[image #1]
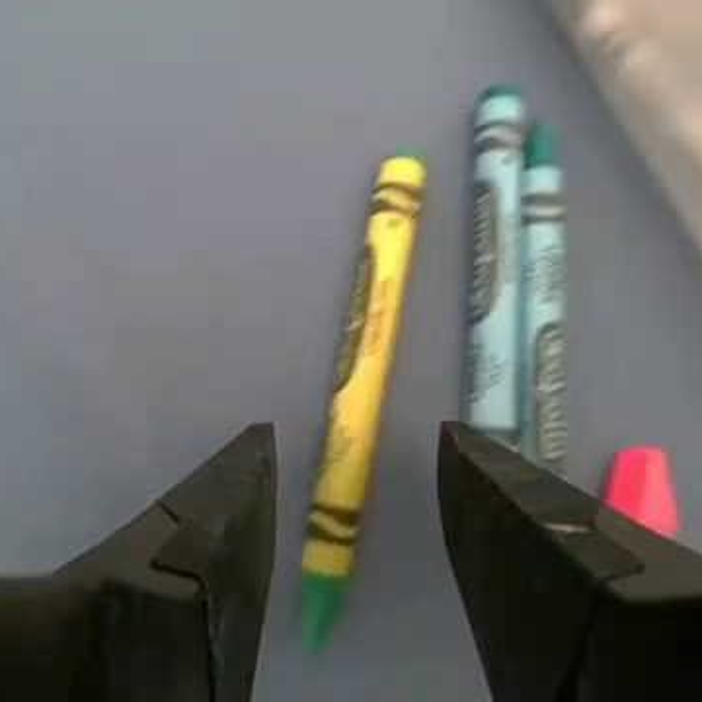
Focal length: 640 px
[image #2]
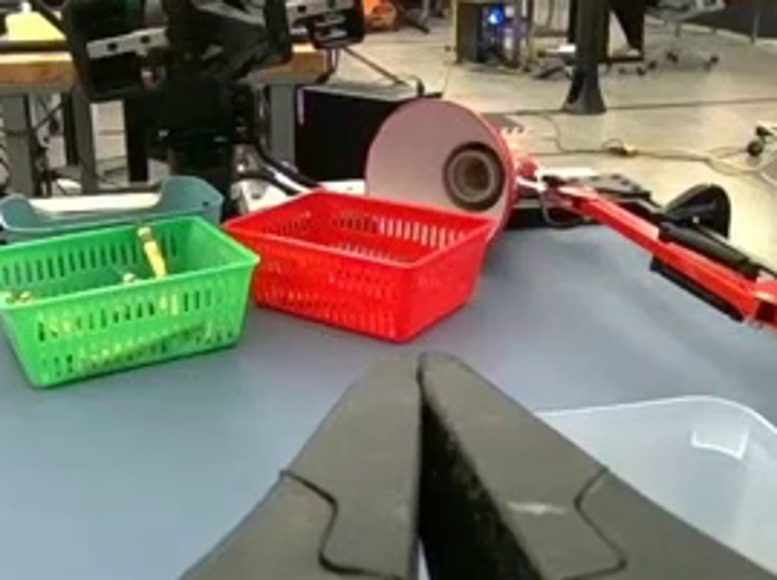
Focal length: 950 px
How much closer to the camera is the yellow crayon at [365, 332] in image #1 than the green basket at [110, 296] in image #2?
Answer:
404 millimeters.
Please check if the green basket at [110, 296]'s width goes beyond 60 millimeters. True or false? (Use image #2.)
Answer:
True.
